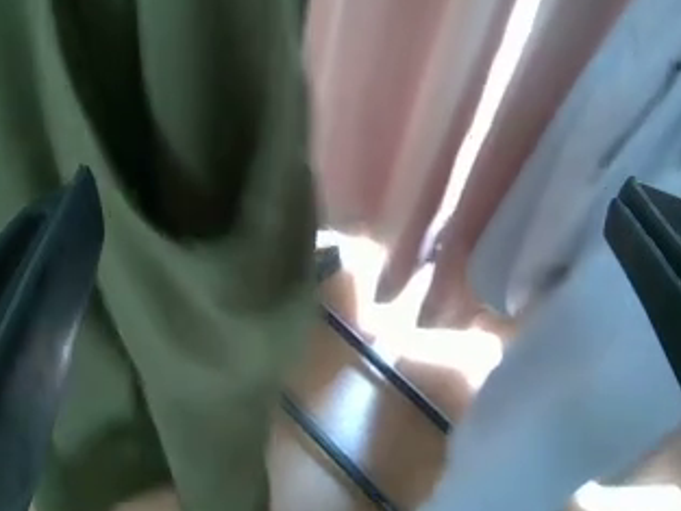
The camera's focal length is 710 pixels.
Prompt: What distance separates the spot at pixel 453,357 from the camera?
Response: That's 117.5 centimetres.

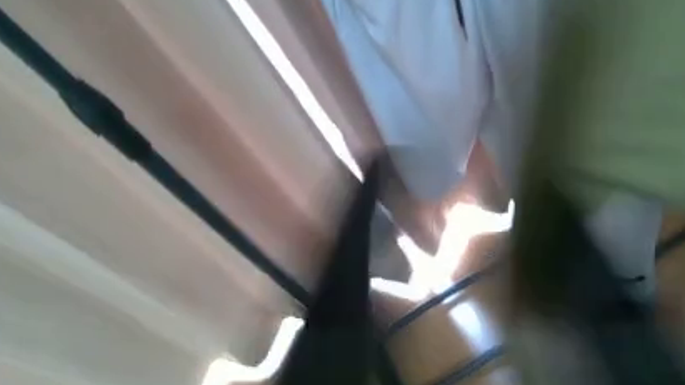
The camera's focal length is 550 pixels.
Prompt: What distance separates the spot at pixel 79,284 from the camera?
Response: That's 86.3 centimetres.

